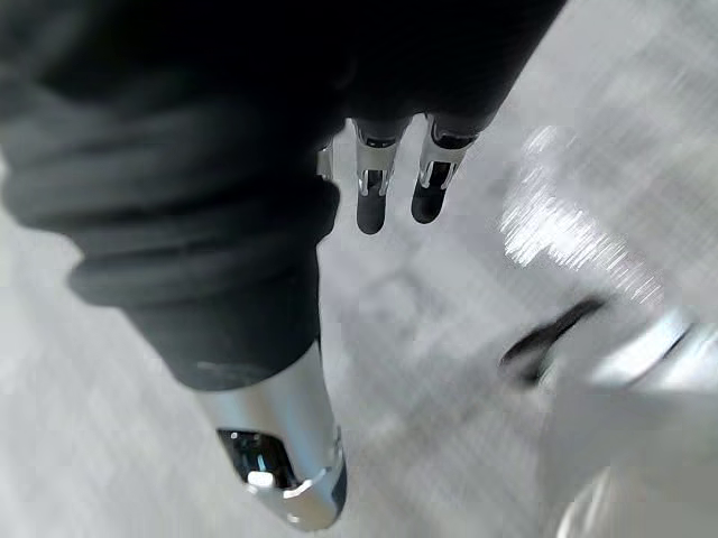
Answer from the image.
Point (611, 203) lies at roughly 48.5 cm from the camera.
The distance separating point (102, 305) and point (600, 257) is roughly 58.6 cm.
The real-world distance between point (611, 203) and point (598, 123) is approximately 12.3 cm.
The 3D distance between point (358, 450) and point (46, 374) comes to 81.5 cm.
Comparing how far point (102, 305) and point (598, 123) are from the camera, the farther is point (598, 123).
